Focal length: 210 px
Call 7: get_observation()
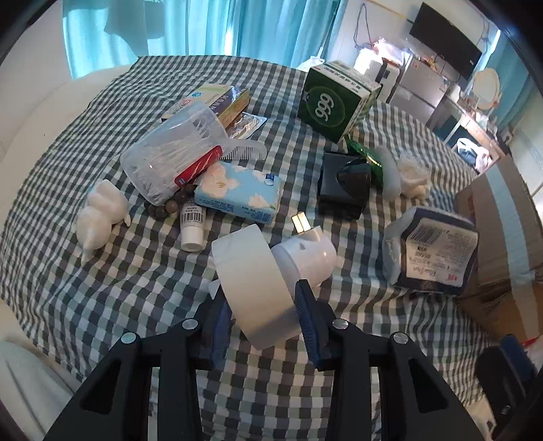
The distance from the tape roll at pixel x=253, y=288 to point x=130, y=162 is 0.138 metres.
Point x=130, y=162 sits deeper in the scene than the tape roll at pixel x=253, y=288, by 0.037 metres.
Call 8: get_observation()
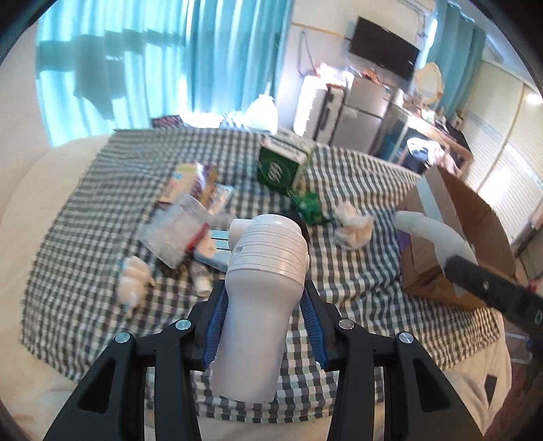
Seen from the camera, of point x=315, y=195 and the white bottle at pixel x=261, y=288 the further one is point x=315, y=195.
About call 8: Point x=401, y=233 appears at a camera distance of 0.352 metres.
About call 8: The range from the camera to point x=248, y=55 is 1.405 metres.
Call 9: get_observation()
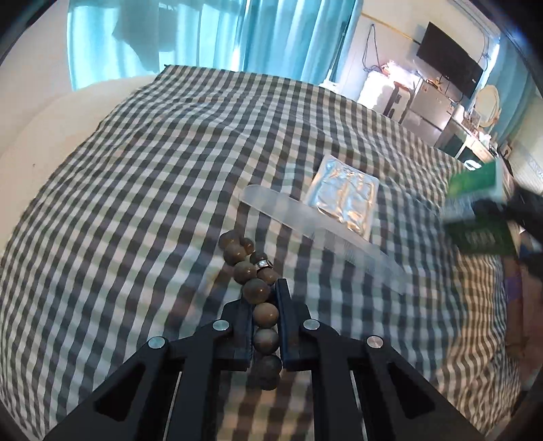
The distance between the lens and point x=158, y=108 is 0.217 metres.
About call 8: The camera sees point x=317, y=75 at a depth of 1.361 metres.
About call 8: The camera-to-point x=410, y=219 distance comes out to 0.154 metres.
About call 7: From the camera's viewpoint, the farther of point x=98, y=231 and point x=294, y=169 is point x=294, y=169.
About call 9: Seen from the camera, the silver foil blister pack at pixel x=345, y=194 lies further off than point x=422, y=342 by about 0.067 metres.
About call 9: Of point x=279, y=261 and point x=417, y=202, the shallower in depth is point x=279, y=261.
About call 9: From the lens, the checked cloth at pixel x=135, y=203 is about 0.152 metres away.
